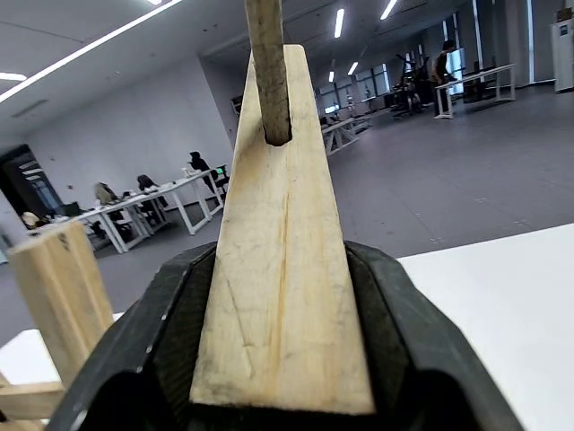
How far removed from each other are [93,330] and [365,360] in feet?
0.540

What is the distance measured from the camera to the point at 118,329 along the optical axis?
57mm

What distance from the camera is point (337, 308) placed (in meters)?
0.070

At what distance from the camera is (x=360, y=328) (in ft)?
0.219

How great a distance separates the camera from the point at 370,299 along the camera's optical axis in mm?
64

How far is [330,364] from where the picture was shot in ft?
0.205

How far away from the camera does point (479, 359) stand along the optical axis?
5.2cm

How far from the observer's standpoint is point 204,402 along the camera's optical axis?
2.39 inches

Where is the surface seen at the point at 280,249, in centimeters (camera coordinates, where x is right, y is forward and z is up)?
(-0.1, 8.3, -0.5)

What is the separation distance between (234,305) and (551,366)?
30.6 centimetres

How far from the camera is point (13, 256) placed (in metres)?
0.136

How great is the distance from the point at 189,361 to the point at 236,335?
1.2 centimetres

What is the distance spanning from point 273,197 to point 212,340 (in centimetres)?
4.9

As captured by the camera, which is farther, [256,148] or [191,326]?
[256,148]

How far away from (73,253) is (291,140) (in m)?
0.141

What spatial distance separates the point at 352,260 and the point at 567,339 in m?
0.307

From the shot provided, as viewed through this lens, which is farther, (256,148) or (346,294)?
(256,148)

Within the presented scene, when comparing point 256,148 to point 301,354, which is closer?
point 301,354

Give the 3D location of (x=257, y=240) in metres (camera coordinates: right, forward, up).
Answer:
(-0.008, 0.085, -0.002)

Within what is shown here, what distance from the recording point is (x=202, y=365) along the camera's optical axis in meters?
0.065

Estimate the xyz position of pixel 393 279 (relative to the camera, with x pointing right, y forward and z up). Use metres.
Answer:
(0.026, 0.064, -0.011)

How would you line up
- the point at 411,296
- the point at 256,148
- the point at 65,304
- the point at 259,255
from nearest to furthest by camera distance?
1. the point at 411,296
2. the point at 259,255
3. the point at 256,148
4. the point at 65,304

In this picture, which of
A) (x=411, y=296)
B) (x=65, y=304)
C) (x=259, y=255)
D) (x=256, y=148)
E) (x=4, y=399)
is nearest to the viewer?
(x=411, y=296)
